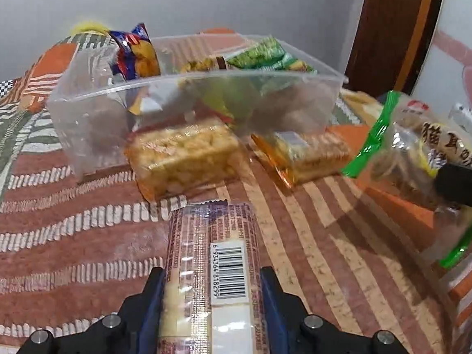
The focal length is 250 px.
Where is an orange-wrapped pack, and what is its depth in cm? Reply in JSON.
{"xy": [308, 149], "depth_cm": 18.1}
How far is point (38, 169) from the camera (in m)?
0.202
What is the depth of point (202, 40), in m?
0.264
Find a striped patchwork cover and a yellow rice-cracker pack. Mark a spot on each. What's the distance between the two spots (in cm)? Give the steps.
Striped patchwork cover: at (58, 240), depth ≈ 15.4 cm
Yellow rice-cracker pack: at (185, 158), depth ≈ 15.9 cm
Gap across the image ≈ 10.7 cm
Depth gap = 15.9 - 15.4 = 0.5 cm
Straight-line distance = √(gap across the image² + depth gap²) = √(10.7² + 0.5²) = 10.7 cm
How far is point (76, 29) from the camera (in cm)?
103.0
